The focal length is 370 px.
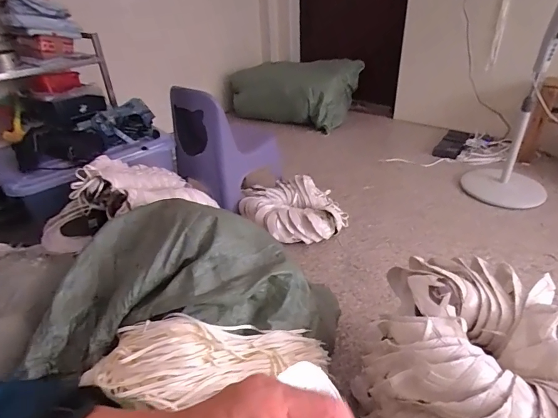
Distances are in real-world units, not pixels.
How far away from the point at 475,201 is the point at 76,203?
1620mm

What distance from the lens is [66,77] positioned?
5.873 feet

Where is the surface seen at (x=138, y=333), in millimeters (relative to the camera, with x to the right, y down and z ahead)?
(-296, 264, 804)

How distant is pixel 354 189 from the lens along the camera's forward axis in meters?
1.690

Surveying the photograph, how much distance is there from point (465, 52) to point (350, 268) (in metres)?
1.630

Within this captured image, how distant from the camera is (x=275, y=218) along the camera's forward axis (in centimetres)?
136.9

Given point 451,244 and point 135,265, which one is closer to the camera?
point 135,265

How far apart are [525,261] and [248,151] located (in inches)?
43.37

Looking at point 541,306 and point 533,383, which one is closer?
point 533,383

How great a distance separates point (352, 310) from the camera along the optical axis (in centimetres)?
119.6

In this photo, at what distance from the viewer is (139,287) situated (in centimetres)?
84.5

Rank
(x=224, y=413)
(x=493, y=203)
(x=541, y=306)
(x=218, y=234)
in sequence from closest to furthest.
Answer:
1. (x=224, y=413)
2. (x=541, y=306)
3. (x=218, y=234)
4. (x=493, y=203)

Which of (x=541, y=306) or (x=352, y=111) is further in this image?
(x=352, y=111)

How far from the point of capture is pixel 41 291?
945 mm

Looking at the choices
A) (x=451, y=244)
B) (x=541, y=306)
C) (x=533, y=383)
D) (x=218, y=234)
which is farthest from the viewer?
(x=451, y=244)

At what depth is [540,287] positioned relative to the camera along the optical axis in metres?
0.733

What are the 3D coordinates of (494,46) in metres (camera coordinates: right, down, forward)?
(1.210, -0.912, 2.051)

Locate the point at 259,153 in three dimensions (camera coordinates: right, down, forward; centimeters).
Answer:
(-7.5, -22.0, 148.5)

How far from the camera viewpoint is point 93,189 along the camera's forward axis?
115.4 centimetres

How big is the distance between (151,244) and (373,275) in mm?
761

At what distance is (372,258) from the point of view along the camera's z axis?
4.708 ft

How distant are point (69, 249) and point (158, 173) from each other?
37.2 centimetres

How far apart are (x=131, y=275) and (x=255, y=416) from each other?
777 millimetres
